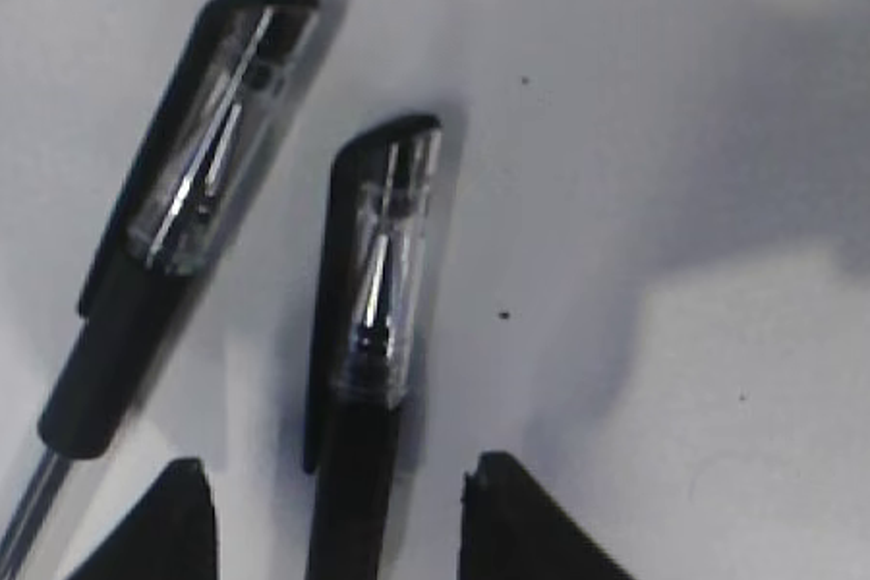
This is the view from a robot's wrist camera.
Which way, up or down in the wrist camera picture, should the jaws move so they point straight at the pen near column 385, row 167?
up

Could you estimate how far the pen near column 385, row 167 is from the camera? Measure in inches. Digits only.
4

